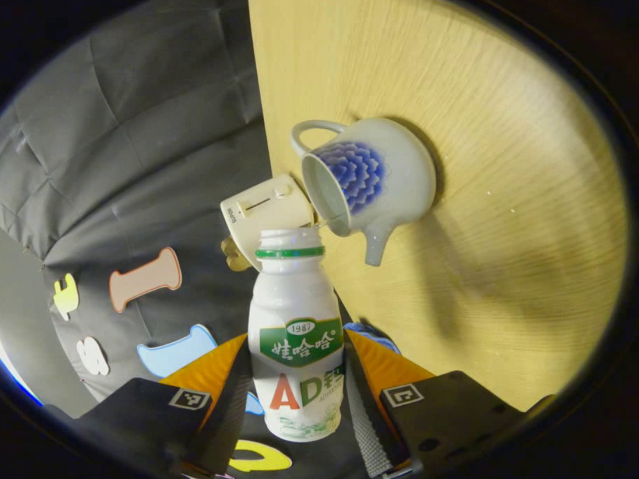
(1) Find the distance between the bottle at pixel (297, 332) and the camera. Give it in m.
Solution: 0.099 metres
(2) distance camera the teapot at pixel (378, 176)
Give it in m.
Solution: 0.118 metres
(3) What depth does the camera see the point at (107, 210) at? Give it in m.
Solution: 0.594 metres
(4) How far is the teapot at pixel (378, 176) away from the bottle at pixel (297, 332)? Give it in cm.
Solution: 10.1 centimetres
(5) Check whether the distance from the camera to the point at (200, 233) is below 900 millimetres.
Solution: yes
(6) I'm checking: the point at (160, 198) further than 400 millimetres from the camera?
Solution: yes
